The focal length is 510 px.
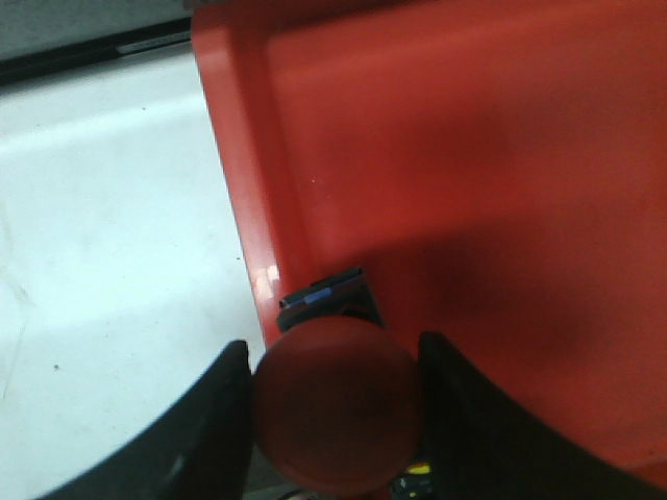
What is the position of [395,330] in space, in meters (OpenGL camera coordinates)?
(0.028, -0.040, -0.219)

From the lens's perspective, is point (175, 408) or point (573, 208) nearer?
point (175, 408)

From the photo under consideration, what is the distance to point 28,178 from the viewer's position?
220mm

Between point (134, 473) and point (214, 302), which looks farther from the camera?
point (214, 302)

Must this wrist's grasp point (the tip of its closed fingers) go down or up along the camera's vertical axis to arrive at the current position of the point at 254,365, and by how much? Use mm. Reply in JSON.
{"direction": "down", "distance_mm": 22}

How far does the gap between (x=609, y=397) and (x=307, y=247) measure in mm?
141

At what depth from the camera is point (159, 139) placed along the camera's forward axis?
220 millimetres

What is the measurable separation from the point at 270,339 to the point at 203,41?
11.2 centimetres

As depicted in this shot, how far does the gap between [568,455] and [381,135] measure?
16.7cm

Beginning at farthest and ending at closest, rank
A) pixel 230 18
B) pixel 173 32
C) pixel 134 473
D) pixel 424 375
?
1. pixel 173 32
2. pixel 230 18
3. pixel 424 375
4. pixel 134 473

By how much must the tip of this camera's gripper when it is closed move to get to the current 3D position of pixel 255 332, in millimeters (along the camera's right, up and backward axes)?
(-35, -9, -106)

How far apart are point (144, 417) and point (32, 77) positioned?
6.00 inches

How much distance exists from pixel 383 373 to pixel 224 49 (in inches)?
5.43

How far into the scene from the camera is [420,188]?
0.717ft

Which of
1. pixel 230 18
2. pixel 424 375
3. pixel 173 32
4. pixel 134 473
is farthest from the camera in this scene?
pixel 173 32

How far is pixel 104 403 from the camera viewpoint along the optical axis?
222 millimetres

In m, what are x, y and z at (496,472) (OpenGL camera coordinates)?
(0.021, -0.030, -0.065)

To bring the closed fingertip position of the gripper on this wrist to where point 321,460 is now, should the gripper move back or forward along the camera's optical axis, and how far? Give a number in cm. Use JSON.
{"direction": "back", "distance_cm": 1.7}

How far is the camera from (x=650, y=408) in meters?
0.217

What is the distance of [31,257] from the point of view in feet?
0.724

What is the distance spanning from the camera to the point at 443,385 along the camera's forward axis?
92 millimetres

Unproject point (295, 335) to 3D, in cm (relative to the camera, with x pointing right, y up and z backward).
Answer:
(-0.7, -2.0, -10.5)

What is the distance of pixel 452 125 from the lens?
0.218 meters

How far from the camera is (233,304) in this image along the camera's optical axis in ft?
0.728

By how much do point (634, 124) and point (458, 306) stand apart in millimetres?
106

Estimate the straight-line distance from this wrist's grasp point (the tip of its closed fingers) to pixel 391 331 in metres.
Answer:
0.105

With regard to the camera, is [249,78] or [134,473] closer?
[134,473]
